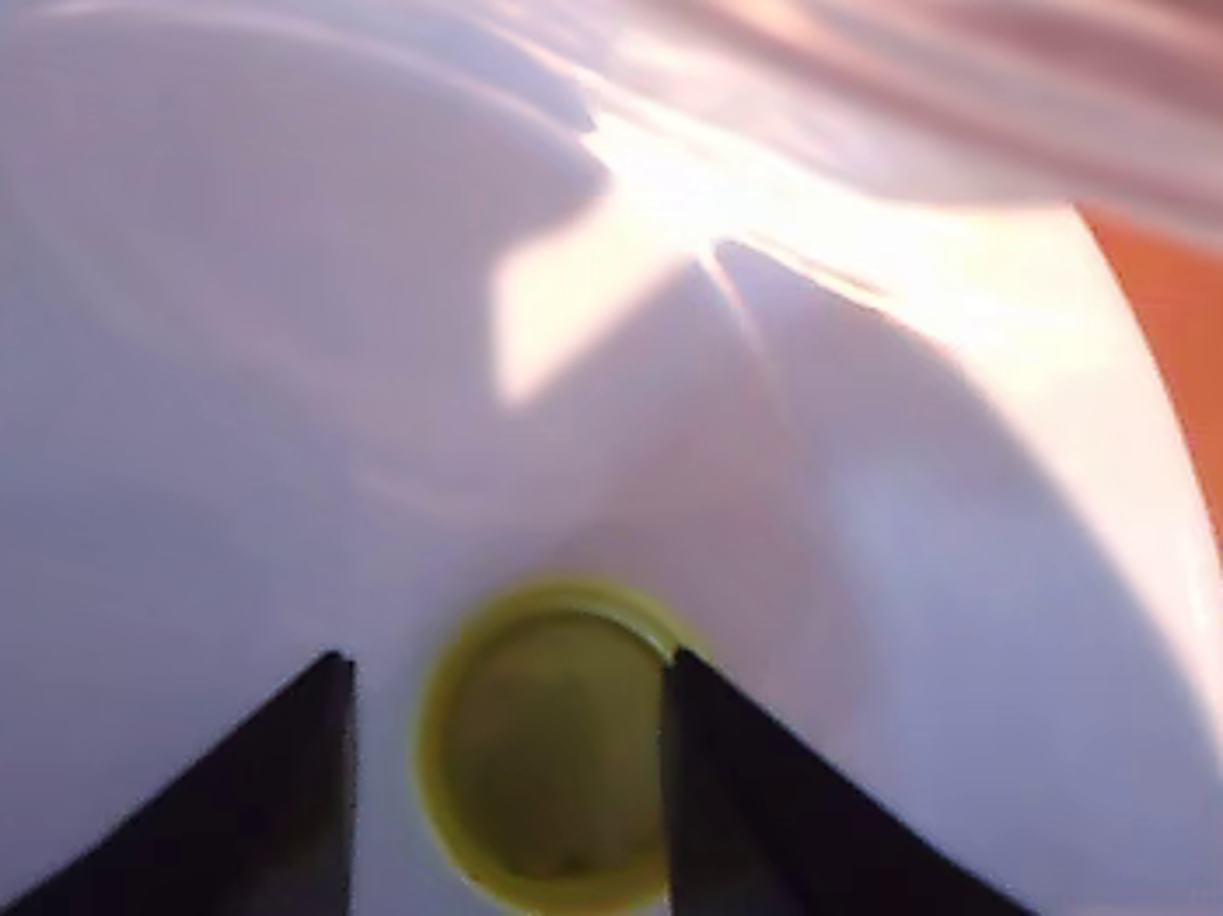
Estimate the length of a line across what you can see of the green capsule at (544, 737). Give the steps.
True size ≈ 3.0 cm
Opposite edges: (530, 912), (558, 581)
Size in the image = √((558 − 530)² + (912 − 581)²) = 332 px
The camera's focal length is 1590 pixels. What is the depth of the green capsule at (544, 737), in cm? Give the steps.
Depth = focal length × true size / size in the image = 1590 × 3.0 / 332 = 14.4 cm
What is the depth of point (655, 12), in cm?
15.8
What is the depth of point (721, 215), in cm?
16.0
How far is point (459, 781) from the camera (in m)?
0.148
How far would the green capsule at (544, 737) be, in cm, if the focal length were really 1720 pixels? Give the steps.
Depth = focal length × true size / size in the image = 1720 × 3.0 / 332 = 15.5 cm
